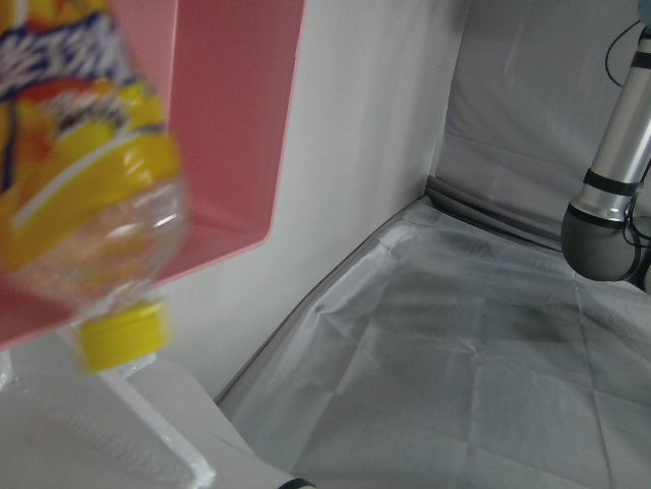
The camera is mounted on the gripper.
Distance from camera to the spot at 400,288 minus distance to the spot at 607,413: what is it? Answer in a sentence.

From the camera, the spot at 400,288 is more distant than the spot at 607,413 by 20.8 cm.

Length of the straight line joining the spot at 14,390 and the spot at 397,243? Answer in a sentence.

The distance separating the spot at 14,390 and the spot at 397,243 is roughly 85.5 cm.

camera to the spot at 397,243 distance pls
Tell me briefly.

The camera depth at the spot at 397,243 is 105.4 cm.

